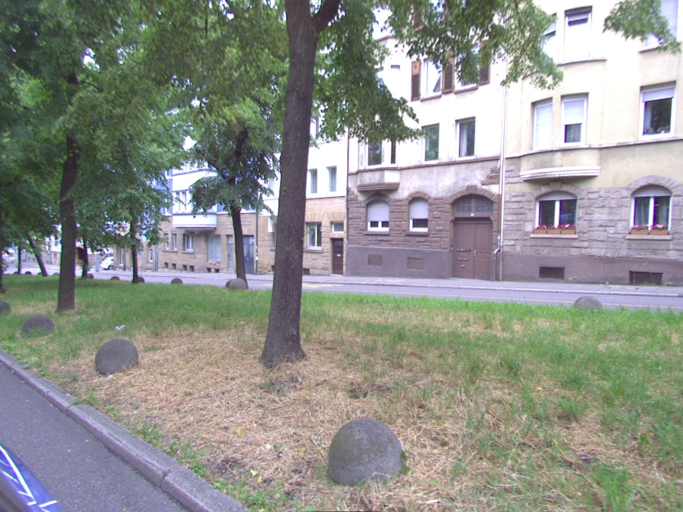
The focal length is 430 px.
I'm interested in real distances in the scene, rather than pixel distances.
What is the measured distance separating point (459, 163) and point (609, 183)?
20.1 ft

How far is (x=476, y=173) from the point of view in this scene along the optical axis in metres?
18.8

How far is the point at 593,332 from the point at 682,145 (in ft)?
40.8

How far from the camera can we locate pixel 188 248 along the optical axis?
123 feet

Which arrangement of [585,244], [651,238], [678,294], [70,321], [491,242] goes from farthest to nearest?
[491,242]
[585,244]
[651,238]
[678,294]
[70,321]

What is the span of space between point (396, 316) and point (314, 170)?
19.7m

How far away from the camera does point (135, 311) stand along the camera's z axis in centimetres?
876

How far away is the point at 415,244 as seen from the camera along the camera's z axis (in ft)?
68.9

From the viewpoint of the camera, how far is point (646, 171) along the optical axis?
14.5m

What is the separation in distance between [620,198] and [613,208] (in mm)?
386

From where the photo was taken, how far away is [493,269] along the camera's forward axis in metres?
18.2

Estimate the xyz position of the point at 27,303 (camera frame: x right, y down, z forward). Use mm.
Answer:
(-9066, 1343, 12545)

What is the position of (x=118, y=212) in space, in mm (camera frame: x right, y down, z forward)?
(-8515, -1616, 16513)

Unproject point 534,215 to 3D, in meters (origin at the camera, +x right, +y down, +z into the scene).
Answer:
(7.83, -1.61, 17.12)

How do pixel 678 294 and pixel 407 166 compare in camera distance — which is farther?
pixel 407 166

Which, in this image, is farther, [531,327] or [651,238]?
[651,238]

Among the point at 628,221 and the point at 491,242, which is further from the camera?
the point at 491,242

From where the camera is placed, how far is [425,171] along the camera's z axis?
2054 cm

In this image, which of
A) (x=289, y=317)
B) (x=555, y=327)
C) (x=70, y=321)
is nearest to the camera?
(x=555, y=327)

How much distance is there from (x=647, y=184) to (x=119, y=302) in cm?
1700

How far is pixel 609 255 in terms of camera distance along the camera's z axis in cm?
1530

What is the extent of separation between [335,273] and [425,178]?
790 cm

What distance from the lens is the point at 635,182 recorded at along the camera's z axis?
48.3ft
